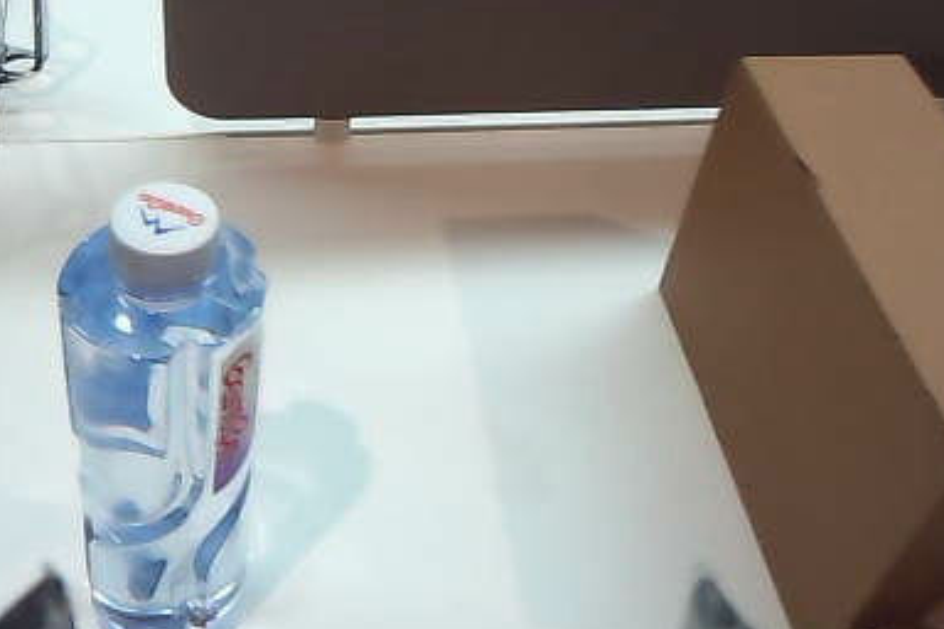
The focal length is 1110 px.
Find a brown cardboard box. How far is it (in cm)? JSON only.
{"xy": [935, 428], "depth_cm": 40.6}
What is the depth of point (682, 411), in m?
0.60
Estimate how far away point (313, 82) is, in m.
0.68
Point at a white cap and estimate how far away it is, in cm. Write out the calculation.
Location: (163, 224)
Edge pixels: (164, 183), (164, 293)
Size in the image = 293 − 183 = 110 px
True size ≈ 3.4 cm
Depth = focal length × true size ÷ size in the image = 1110 × 3.4 ÷ 110 = 34.3 cm
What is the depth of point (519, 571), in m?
0.52
